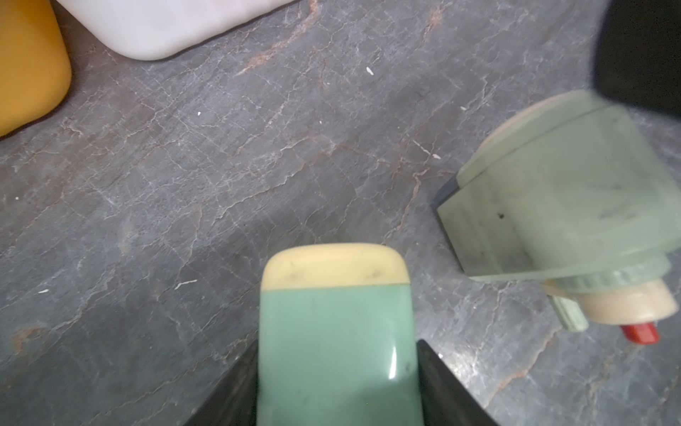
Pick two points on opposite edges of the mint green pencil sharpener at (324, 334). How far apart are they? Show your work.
Physical span ≈ 5.1 cm
Edge pixels: (259, 334), (414, 334)
Apparent span = 414 − 259 = 155 px
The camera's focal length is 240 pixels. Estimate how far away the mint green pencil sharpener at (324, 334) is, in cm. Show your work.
Depth = focal length × physical span ÷ apparent span = 240 × 5.1 ÷ 155 = 7.9 cm
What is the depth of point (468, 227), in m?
0.14
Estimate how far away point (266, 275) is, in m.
0.08
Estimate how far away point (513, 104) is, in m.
0.20
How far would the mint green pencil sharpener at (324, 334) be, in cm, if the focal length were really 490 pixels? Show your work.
Depth = focal length × physical span ÷ apparent span = 490 × 5.1 ÷ 155 = 16.1 cm
